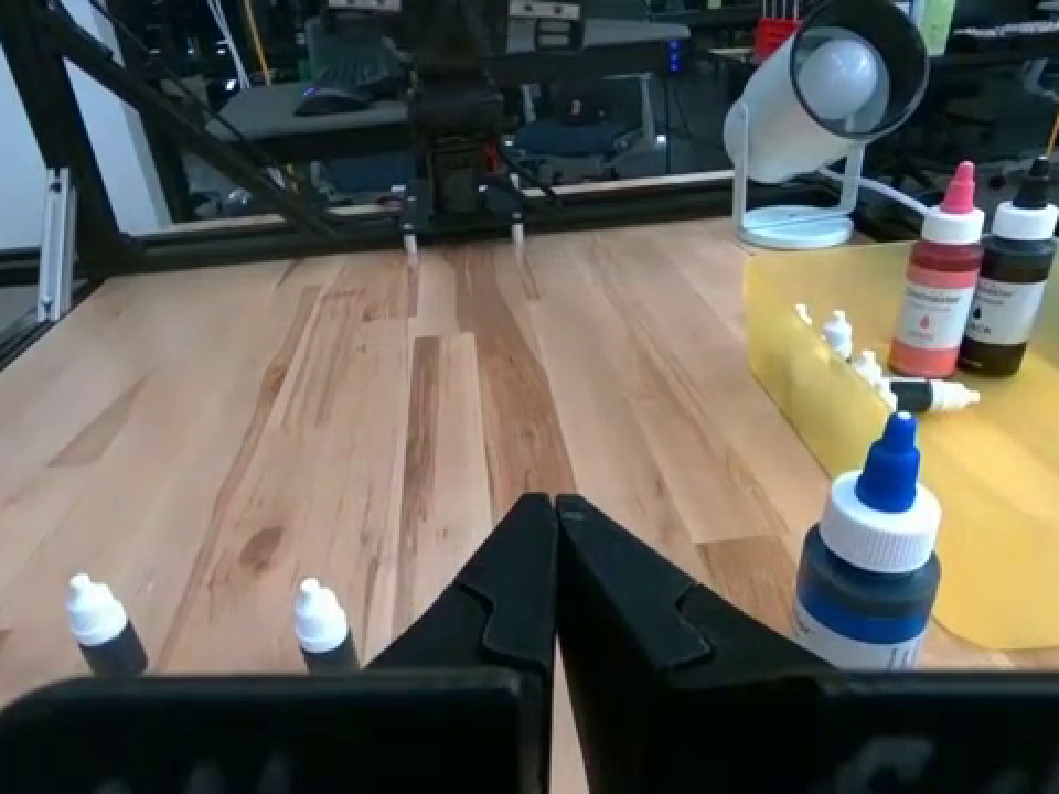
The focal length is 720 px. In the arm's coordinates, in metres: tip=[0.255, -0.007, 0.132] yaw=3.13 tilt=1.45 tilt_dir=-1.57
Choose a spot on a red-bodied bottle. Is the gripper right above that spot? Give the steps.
Red-bodied bottle: pixel (947, 252)
Where the gripper would land: below the image
Offset right in the image ≈ 0.233 m
Offset up in the image ≈ 0.289 m
Image right, in the arm's axes = (cos(yaw), sin(yaw)) = (cos(3.13), sin(3.13)) = (-1.000, 0.012)
Image up, in the arm's axes = (-sin(yaw), cos(yaw)) = (-0.012, -1.000)
Move = offset right × image right + offset up × image up = 0.233 × (-1.000, 0.012) + 0.289 × (-0.012, -1.000) = (-0.236, -0.286) m
New position = tip + move = (0.255, -0.007) + (-0.236, -0.286) = (0.019, -0.293) m
Distance to move = √((-0.236)² + (-0.286)²) = 0.371 m
Lined up (within 0.02 m)? 0.371 ≥ 0.02, so no
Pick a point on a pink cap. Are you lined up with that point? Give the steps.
Pink cap: pixel (956, 206)
Where the gripper would land: below the image
Offset right in the image ≈ 0.238 m
Offset up in the image ≈ 0.297 m
Image right, in the arm's axes = (cos(yaw), sin(yaw)) = (cos(3.13), sin(3.13)) = (-1.000, 0.012)
Image up, in the arm's axes = (-sin(yaw), cos(yaw)) = (-0.012, -1.000)
Move = offset right × image right + offset up × image up = 0.238 × (-1.000, 0.012) + 0.297 × (-0.012, -1.000) = (-0.242, -0.294) m
New position = tip + move = (0.255, -0.007) + (-0.242, -0.294) = (0.013, -0.301) m
Distance to move = √((-0.242)² + (-0.294)²) = 0.381 m
Lined up (within 0.02 m)? 0.381 ≥ 0.02, so no
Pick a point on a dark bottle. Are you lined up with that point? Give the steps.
Dark bottle: pixel (1020, 250)
Where the gripper would land: below the image
Offset right in the image ≈ 0.271 m
Offset up in the image ≈ 0.287 m
Image right, in the arm's axes = (cos(yaw), sin(yaw)) = (cos(3.13), sin(3.13)) = (-1.000, 0.012)
Image up, in the arm's axes = (-sin(yaw), cos(yaw)) = (-0.012, -1.000)
Move = offset right × image right + offset up × image up = 0.271 × (-1.000, 0.012) + 0.287 × (-0.012, -1.000) = (-0.274, -0.284) m
New position = tip + move = (0.255, -0.007) + (-0.274, -0.284) = (-0.019, -0.291) m
Distance to move = √((-0.274)² + (-0.284)²) = 0.395 m
Lined up (within 0.02 m)? 0.395 ≥ 0.02, so no
